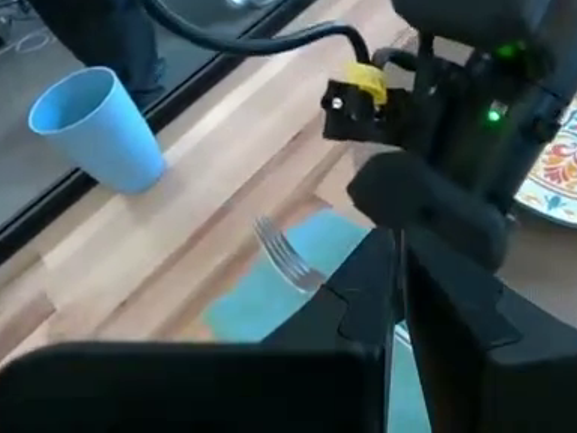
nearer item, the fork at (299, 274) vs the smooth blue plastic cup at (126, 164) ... The fork
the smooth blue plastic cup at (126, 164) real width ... 7.3cm
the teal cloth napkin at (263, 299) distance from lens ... 34.8cm
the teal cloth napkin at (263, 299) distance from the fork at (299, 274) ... 3.1cm
